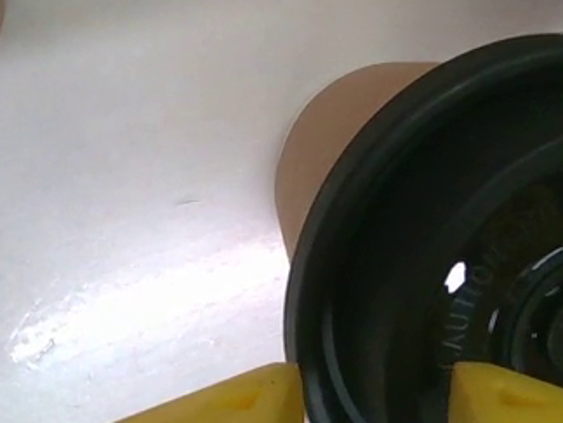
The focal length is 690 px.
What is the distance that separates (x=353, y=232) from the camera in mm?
100

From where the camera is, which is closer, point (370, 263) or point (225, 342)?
point (370, 263)

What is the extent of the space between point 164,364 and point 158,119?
0.232 ft

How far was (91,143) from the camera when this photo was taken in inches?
7.11

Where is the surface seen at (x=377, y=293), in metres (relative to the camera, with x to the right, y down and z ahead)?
(0.013, 0.011, 0.095)

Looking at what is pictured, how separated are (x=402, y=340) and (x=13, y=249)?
126 millimetres

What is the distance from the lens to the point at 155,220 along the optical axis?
190 millimetres

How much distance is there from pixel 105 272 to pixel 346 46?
8.9cm

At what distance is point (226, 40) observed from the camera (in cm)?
17.8

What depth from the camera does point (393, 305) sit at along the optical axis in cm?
9.1

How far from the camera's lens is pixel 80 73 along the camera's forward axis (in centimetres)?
17.5

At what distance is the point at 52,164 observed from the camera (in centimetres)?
18.1

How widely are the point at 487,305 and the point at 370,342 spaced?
0.056 feet

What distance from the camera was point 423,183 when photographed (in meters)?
0.09

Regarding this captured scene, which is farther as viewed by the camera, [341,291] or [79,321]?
[79,321]

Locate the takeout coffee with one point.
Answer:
(344, 124)

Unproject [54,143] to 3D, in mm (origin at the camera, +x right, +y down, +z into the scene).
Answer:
(-56, -17, 179)
